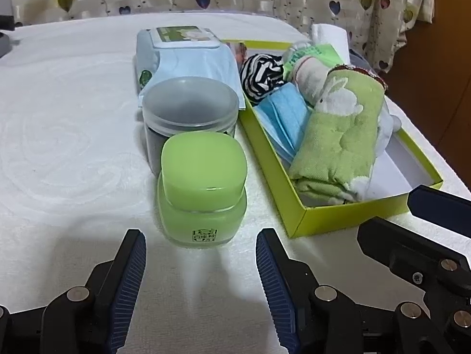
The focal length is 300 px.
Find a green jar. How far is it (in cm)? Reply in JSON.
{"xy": [201, 183], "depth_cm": 15.1}
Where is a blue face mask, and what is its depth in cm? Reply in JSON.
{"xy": [161, 63], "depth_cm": 24.5}
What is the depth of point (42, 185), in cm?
21.6
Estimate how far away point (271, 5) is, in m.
0.767
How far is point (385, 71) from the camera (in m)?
0.919
